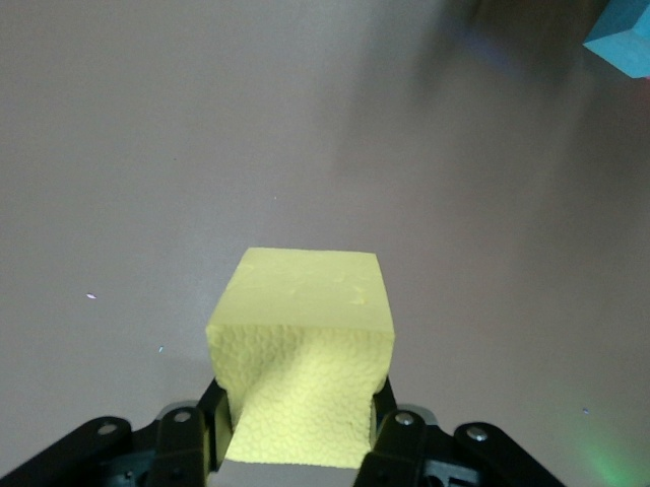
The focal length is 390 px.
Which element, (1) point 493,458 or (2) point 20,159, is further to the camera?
(2) point 20,159

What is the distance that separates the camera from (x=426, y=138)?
0.371 m

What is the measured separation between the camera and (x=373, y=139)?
1.213 ft

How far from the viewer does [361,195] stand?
38.6 centimetres

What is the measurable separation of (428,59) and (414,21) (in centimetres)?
3.3

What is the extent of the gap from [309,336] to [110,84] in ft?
1.108

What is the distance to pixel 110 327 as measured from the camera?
1.391 feet

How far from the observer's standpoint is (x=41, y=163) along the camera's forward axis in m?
0.367

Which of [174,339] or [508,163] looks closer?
[508,163]

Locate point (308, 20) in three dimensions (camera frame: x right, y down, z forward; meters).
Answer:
(-0.017, -0.196, 0.336)

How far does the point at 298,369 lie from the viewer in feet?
0.435

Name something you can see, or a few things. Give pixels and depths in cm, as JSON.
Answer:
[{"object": "held yellow cube", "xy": [304, 350], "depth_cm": 12.9}]

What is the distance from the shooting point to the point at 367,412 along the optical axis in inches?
5.43

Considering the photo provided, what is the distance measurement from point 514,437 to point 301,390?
470mm

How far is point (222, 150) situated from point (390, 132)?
0.518ft

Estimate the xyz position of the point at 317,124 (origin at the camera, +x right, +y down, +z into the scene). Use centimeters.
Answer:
(-1.0, -11.5, 36.4)

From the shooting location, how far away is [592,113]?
36.8 cm

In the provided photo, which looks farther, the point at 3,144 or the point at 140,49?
the point at 3,144
